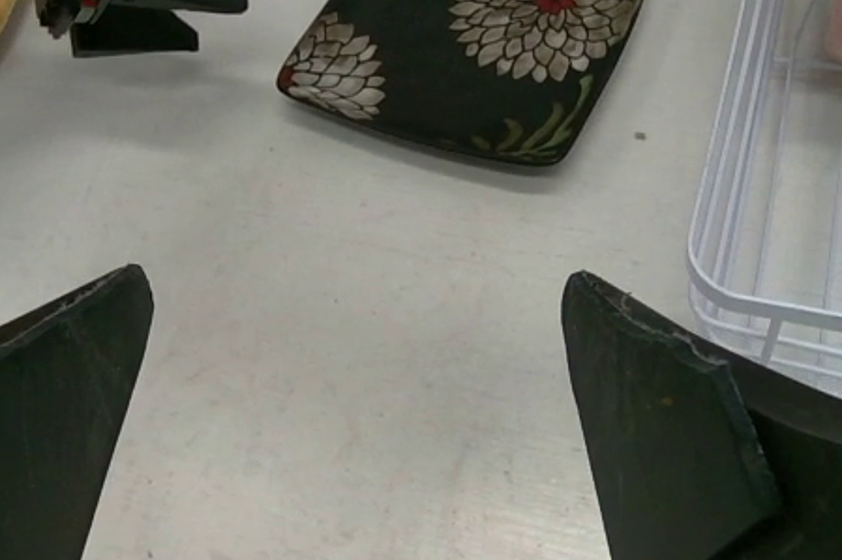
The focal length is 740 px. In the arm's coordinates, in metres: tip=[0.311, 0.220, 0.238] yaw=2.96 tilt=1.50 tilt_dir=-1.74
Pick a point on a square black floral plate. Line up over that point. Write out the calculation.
Square black floral plate: pixel (473, 32)
Spot straight below the gripper: (481, 524)
Gap right in the picture ≈ 0.018 m
Gap up in the picture ≈ 0.294 m
Picture right, in the arm's axes = (cos(yaw), sin(yaw)) = (cos(2.96), sin(2.96)) = (-0.984, 0.181)
Picture up, in the arm's axes = (-sin(yaw), cos(yaw)) = (-0.181, -0.984)
Move = gap right × picture right + gap up × picture up = 0.018 × (-0.984, 0.181) + 0.294 × (-0.181, -0.984) = (-0.071, -0.286) m
Goal = tip + move = (0.311, 0.220) + (-0.071, -0.286) = (0.240, -0.066) m
Length of the move = √((-0.071)² + (-0.286)²) = 0.295 m
Lined up before moving (within 0.02 m)? 0.295 ≥ 0.02, so no
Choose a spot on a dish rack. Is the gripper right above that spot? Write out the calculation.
Dish rack: pixel (837, 238)
Spot straight below the gripper: (481, 524)
Gap right in the picture ≈ 0.186 m
Gap up in the picture ≈ 0.124 m
Picture right, in the arm's axes = (cos(yaw), sin(yaw)) = (cos(2.96), sin(2.96)) = (-0.984, 0.181)
Picture up, in the arm's axes = (-sin(yaw), cos(yaw)) = (-0.181, -0.984)
Move = gap right × picture right + gap up × picture up = 0.186 × (-0.984, 0.181) + 0.124 × (-0.181, -0.984) = (-0.205, -0.088) m
Goal = tip + move = (0.311, 0.220) + (-0.205, -0.088) = (0.106, 0.132) m
Length of the move = √((-0.205)² + (-0.088)²) = 0.223 m
Lined up (within 0.02 m)? 0.223 ≥ 0.02, so no
